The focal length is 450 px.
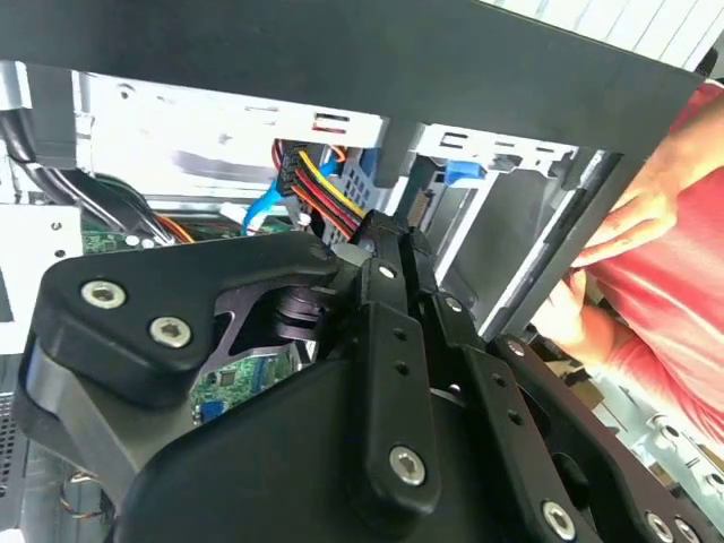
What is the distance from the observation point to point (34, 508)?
0.268 meters

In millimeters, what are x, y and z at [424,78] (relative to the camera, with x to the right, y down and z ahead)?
(19, -56, 132)

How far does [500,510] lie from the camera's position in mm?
71

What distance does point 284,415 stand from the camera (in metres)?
0.073

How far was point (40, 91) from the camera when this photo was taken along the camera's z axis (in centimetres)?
10.2

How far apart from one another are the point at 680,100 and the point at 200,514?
22.1 centimetres

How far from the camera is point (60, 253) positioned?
5.34 inches

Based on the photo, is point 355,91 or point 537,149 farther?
point 537,149

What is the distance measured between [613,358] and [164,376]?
34.24 inches

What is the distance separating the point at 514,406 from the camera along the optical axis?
0.090 meters

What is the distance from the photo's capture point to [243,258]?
0.099 meters

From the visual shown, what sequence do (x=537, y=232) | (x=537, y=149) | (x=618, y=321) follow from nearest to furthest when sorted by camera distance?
(x=537, y=149) < (x=537, y=232) < (x=618, y=321)

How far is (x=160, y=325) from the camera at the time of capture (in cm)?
7.3

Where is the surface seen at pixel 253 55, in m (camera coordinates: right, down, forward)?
(-0.026, -0.053, 0.111)

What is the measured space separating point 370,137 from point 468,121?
1.33 inches

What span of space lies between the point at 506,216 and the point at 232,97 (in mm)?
181

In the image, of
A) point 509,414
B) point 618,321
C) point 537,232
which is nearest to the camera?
point 509,414

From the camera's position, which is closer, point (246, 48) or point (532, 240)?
point (246, 48)

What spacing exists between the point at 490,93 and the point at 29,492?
317 mm

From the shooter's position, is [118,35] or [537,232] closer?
[118,35]

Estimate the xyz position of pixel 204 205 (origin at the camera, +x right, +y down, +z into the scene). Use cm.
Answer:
(-11.4, -4.6, 32.7)

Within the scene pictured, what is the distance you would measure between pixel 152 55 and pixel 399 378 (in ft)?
0.297

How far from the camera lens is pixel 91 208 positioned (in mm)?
167
